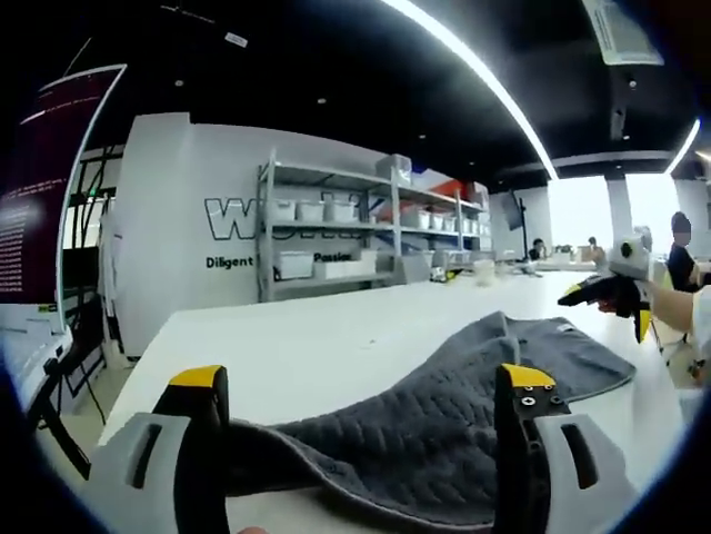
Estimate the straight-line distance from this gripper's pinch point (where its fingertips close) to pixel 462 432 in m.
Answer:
0.140

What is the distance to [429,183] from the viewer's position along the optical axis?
13.834 feet

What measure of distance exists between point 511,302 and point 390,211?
294.9 centimetres

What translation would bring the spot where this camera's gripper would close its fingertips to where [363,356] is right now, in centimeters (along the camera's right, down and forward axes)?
(1.0, 11.1, 27.6)

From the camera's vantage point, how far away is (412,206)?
3.917 meters

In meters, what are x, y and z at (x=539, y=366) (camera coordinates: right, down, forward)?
(0.268, 0.150, 0.252)

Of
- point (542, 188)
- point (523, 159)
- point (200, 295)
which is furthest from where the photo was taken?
point (542, 188)

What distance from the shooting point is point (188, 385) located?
0.249ft

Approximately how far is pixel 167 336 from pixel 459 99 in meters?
3.241

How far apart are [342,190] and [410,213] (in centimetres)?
98.7

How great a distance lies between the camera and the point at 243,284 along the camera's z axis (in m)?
2.346

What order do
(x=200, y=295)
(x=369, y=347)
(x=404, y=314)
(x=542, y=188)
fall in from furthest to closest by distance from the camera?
(x=542, y=188) > (x=200, y=295) > (x=404, y=314) > (x=369, y=347)

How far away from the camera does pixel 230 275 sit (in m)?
2.266

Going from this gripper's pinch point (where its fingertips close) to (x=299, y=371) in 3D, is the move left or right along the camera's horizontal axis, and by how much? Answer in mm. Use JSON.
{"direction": "left", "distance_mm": 94}

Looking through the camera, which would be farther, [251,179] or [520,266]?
[251,179]

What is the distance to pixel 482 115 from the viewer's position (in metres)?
2.408

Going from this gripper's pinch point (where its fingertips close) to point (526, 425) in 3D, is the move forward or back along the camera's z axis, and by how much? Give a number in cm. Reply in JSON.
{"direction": "back", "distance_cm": 6.8}

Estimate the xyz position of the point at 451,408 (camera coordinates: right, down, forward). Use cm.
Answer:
(8.6, 13.4, 18.0)

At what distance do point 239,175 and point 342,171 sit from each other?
117.4 cm

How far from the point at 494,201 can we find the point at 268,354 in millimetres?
6485

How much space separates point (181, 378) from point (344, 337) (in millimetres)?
443

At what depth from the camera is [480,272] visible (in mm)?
1175

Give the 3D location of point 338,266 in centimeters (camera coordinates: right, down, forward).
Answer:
(-22.3, 0.6, 242.8)

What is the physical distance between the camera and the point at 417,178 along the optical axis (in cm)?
316.8

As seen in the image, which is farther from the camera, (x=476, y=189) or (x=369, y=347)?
(x=476, y=189)

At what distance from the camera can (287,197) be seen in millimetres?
2618

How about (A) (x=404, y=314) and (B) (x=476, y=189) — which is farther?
(B) (x=476, y=189)
